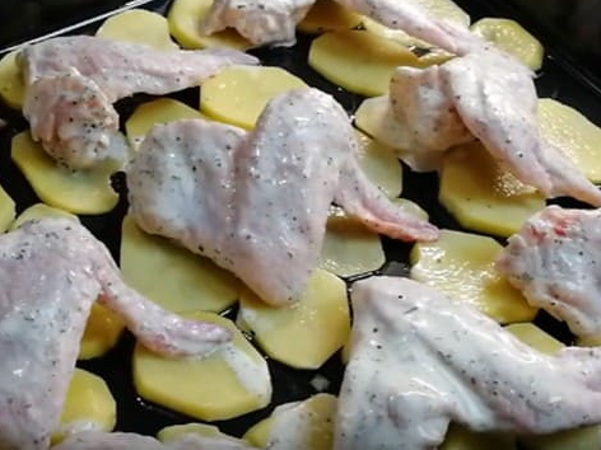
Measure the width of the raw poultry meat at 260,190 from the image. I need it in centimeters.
9.0 centimeters.
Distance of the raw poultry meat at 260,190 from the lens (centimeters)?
89.5 centimeters.
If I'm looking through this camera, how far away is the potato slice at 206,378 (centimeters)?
86.3 centimeters.
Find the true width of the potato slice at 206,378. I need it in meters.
0.059 meters.
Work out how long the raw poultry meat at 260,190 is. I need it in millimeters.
144 millimeters.
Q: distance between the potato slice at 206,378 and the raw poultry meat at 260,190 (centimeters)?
9.2 centimeters.
